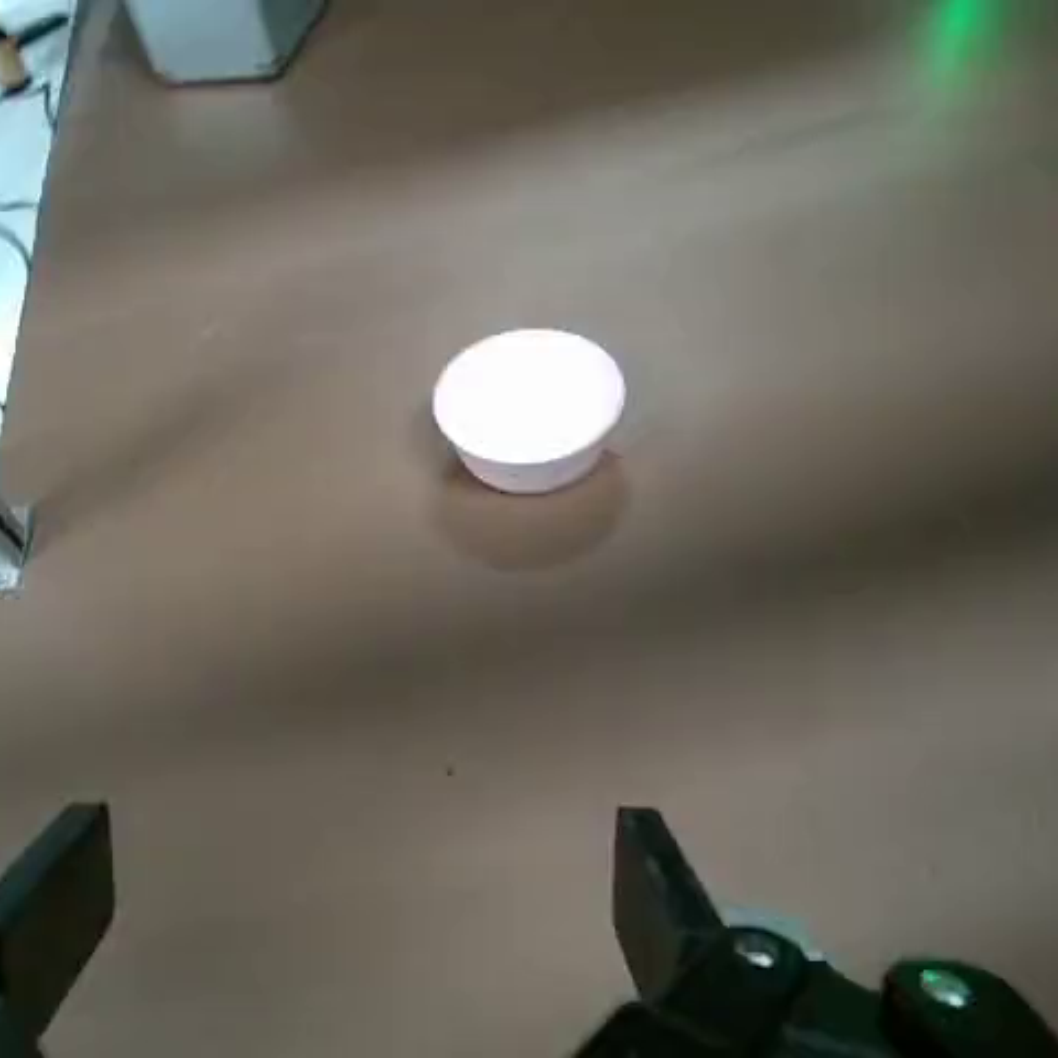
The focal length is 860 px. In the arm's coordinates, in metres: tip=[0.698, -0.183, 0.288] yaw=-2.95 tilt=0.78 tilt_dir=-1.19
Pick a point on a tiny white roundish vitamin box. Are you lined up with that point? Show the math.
Tiny white roundish vitamin box: at (527, 402)
Where the gripper would land if it went straight down: (523, 1027)
Offset right in the picture ≈ 0.028 m
Offset up in the picture ≈ 0.347 m
Picture right, in the arm's axes = (cos(yaw), sin(yaw)) = (cos(-2.95), sin(-2.95)) = (-0.982, -0.190)
Picture up, in the arm's axes = (-sin(yaw), cos(yaw)) = (0.190, -0.982)
Move = offset right × picture right + offset up × picture up = 0.028 × (-0.982, -0.190) + 0.347 × (0.190, -0.982) = (0.038, -0.346) m
Goal = tip + move = (0.698, -0.183) + (0.038, -0.346) = (0.736, -0.529) m
Distance to move = √(0.038² + (-0.346)²) = 0.348 m
Lined up (within 0.02 m)? 0.348 ≥ 0.02, so no
